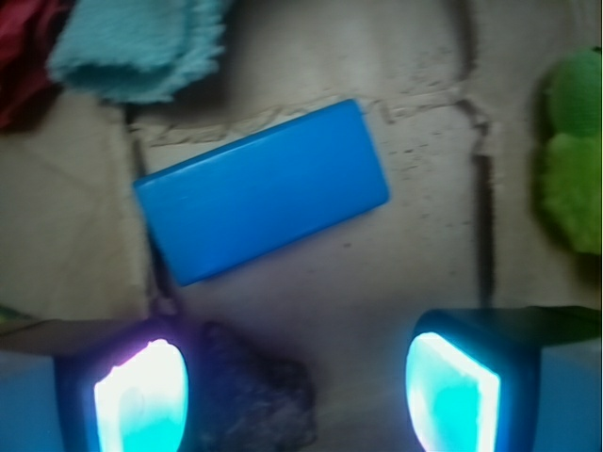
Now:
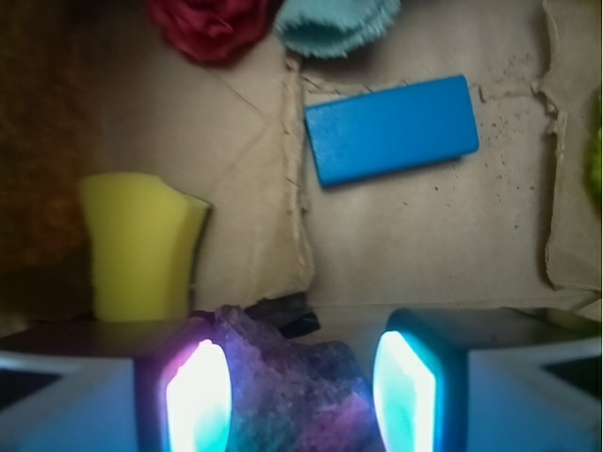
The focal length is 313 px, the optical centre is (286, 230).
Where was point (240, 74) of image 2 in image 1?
[48, 136]
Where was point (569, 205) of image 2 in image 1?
[515, 242]
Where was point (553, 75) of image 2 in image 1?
[481, 75]
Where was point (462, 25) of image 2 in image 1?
[349, 18]
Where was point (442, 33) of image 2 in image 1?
[323, 33]
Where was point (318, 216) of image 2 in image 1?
[199, 311]
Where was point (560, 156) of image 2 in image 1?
[498, 187]
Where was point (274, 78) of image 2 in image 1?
[94, 136]
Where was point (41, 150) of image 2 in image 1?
out of view
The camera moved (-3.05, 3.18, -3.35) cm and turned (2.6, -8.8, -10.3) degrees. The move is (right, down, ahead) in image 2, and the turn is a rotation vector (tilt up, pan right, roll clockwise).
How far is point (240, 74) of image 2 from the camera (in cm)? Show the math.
Match in image 1: (48, 136)
Lens distortion: too large to triangulate
Estimated depth ≈ 12.9 cm
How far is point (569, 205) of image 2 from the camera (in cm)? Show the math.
Match in image 1: (515, 242)
Lens distortion: too large to triangulate
Estimated depth ≈ 11.5 cm
